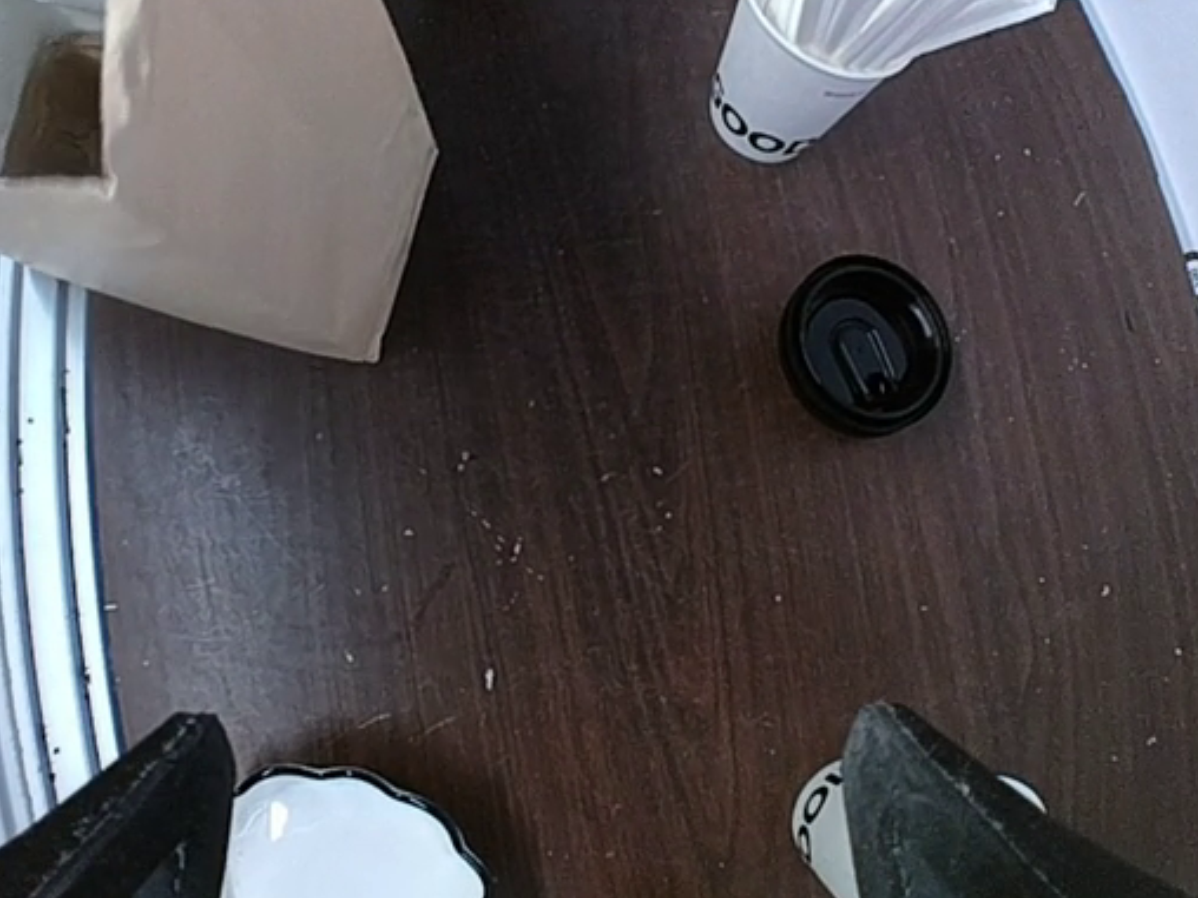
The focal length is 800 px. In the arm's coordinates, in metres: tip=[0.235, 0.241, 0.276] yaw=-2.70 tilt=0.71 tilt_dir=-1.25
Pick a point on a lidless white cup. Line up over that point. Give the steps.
Lidless white cup: at (779, 100)
Where the gripper would land: (479, 633)
Offset right in the image ≈ 0.140 m
Offset up in the image ≈ 0.236 m
Image right, in the arm's axes = (cos(yaw), sin(yaw)) = (cos(-2.70), sin(-2.70)) = (-0.904, -0.427)
Image up, in the arm's axes = (-sin(yaw), cos(yaw)) = (0.427, -0.904)
Move = offset right × image right + offset up × image up = 0.140 × (-0.904, -0.427) + 0.236 × (0.427, -0.904) = (-0.026, -0.273) m
New position = tip + move = (0.235, 0.241) + (-0.026, -0.273) = (0.209, -0.032) m
Length of the move = √((-0.026)² + (-0.273)²) = 0.274 m
Lined up already (within 0.02 m)? 0.274 ≥ 0.02, so no
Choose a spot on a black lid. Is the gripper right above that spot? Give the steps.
Black lid: at (869, 352)
Where the gripper would land: (479, 633)
Offset right in the image ≈ 0.194 m
Offset up in the image ≈ 0.126 m
Image right, in the arm's axes = (cos(yaw), sin(yaw)) = (cos(-2.70), sin(-2.70)) = (-0.904, -0.427)
Image up, in the arm's axes = (-sin(yaw), cos(yaw)) = (0.427, -0.904)
Move = offset right × image right + offset up × image up = 0.194 × (-0.904, -0.427) + 0.126 × (0.427, -0.904) = (-0.122, -0.197) m
New position = tip + move = (0.235, 0.241) + (-0.122, -0.197) = (0.113, 0.044) m
Length of the move = √((-0.122)² + (-0.197)²) = 0.232 m
Lined up (within 0.02 m)? 0.232 ≥ 0.02, so no
